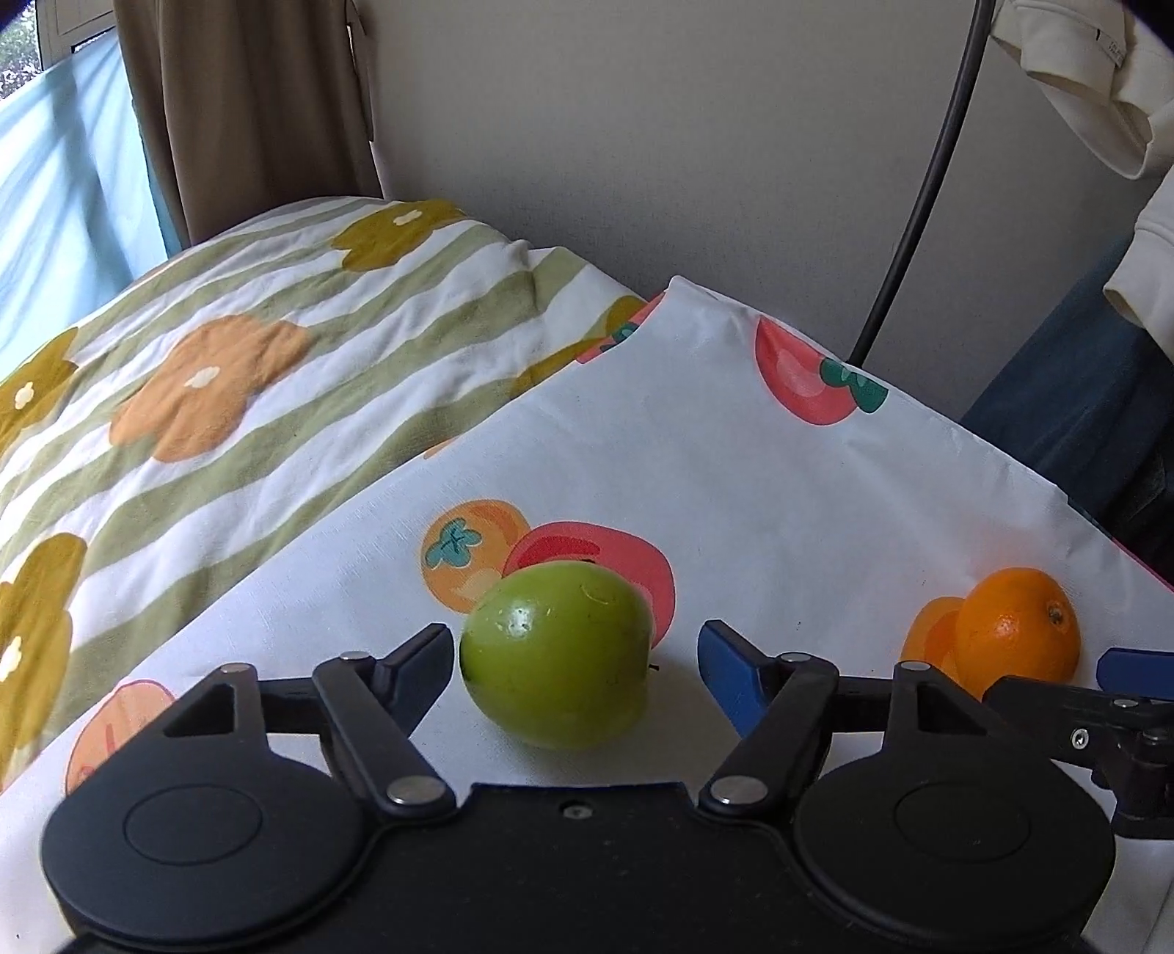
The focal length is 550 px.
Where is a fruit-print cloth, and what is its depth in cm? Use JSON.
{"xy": [756, 481], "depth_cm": 22.5}
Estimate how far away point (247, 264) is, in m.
0.714
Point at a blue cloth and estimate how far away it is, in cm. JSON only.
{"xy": [1041, 398], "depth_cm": 28.6}
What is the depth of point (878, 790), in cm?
5.6
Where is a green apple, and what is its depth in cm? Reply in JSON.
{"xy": [556, 643], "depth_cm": 12.9}
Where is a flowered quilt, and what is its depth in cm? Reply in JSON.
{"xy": [323, 343], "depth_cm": 59.0}
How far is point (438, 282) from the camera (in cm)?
63.3
